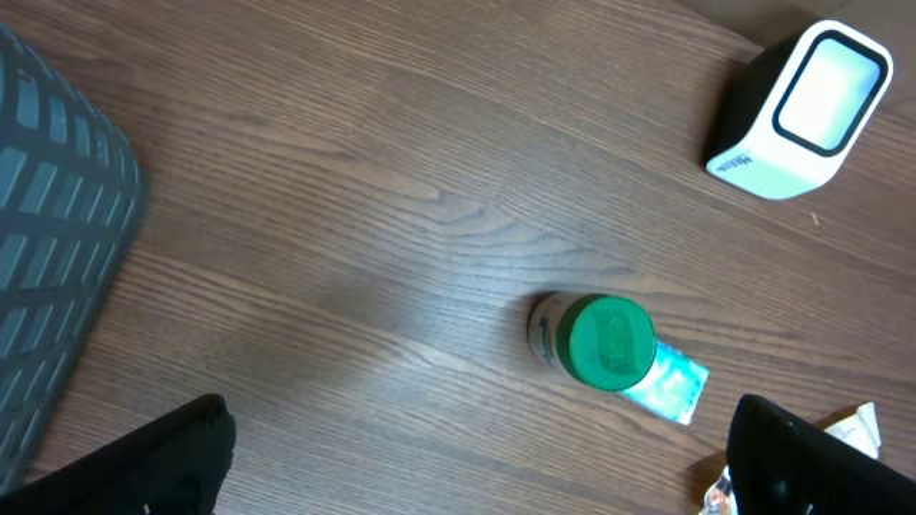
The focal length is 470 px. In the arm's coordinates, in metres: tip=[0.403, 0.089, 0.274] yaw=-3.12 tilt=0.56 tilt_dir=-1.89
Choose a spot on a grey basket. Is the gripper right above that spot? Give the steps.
Grey basket: pixel (72, 178)
Where the gripper would land: (385, 325)
Error right in the picture: about -0.158 m
Error up in the picture: about 0.080 m
Picture right, in the arm's axes = (cos(yaw), sin(yaw)) = (cos(-3.12), sin(-3.12)) = (-1.000, -0.022)
Picture up, in the arm's axes = (-sin(yaw), cos(yaw)) = (0.022, -1.000)
Move = error right * picture right + error up * picture up = -0.158 * (-1.000, -0.022) + 0.080 * (0.022, -1.000) = (0.160, -0.077) m
Target = tip + move = (0.403, 0.089) + (0.160, -0.077) = (0.563, 0.012) m
Length of the move = sqrt(0.160^2 + (-0.077)^2) = 0.178 m
Lined up (within 0.02 m)? 0.178 >= 0.02, so no
